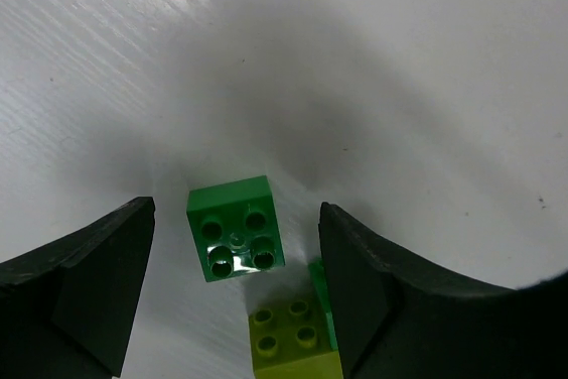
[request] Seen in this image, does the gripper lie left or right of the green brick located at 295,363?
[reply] left
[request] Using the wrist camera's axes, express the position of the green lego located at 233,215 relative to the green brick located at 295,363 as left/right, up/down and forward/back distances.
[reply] 2.4 cm to the left, 5.8 cm up, 0.9 cm back
